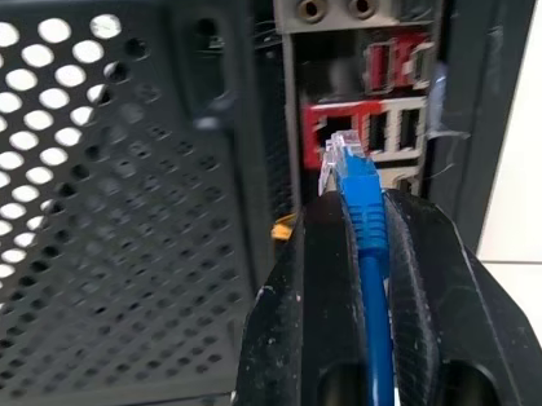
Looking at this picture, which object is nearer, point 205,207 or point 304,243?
point 304,243

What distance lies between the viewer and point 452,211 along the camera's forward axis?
0.465 ft

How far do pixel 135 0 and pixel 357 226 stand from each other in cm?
6.2

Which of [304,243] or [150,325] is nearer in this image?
[304,243]

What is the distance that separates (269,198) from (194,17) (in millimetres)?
57

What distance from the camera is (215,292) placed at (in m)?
0.164

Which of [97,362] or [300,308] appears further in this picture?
[97,362]

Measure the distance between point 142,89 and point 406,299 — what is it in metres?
0.076

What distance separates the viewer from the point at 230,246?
0.498 feet

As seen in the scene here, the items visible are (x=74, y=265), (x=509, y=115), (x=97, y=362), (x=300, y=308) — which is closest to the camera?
(x=300, y=308)

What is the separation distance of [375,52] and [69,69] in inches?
2.69

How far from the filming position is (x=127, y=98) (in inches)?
4.57

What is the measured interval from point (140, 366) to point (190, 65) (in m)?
0.118

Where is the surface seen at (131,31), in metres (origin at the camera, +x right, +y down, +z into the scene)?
(-0.029, -0.035, 0.105)

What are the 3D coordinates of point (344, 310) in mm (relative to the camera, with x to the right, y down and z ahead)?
(9, 13, 63)

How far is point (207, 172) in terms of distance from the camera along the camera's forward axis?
0.132 meters

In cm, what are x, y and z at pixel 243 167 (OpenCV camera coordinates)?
(-0.7, -0.9, 13.3)

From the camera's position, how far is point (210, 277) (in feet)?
0.521

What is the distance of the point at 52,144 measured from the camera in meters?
0.122

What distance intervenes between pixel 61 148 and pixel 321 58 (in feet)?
0.217

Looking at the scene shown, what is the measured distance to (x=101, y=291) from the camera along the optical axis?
15.9cm

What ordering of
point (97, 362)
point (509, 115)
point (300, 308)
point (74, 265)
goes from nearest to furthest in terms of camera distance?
point (300, 308)
point (509, 115)
point (74, 265)
point (97, 362)

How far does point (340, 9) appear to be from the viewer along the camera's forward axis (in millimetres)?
107
